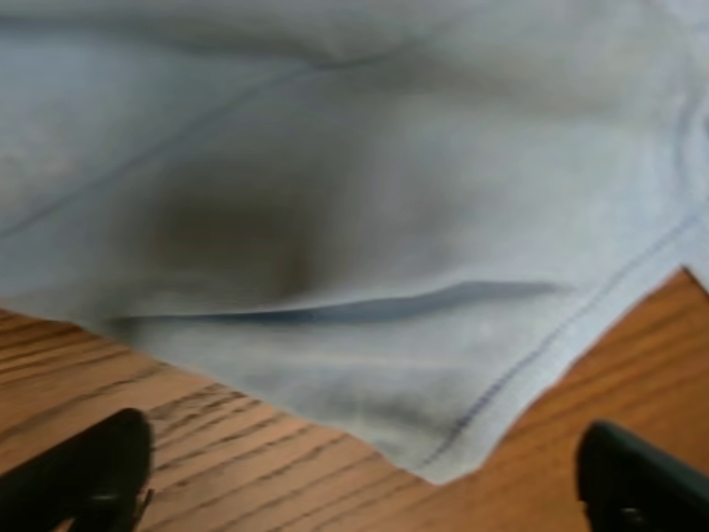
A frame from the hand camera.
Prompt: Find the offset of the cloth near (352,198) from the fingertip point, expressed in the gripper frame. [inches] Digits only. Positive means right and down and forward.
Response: [-0.1, -1.4, +1.8]

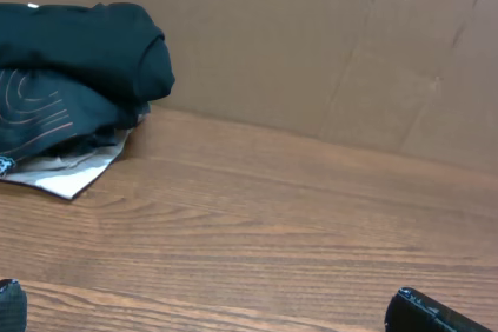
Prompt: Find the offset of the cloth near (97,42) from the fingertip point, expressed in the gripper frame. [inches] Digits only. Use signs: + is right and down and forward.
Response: [-4.5, -0.6, +13.0]

